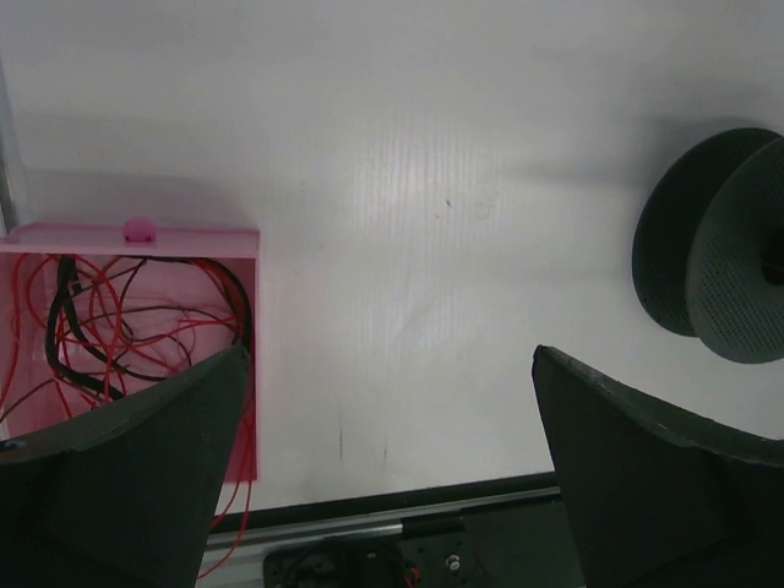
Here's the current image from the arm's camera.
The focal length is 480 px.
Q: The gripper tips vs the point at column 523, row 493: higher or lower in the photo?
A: higher
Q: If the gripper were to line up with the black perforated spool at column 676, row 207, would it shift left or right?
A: right
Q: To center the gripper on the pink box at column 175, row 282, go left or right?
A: left
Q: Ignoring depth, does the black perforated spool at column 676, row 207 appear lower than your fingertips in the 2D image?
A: no
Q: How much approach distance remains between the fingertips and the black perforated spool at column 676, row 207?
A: 0.229 metres
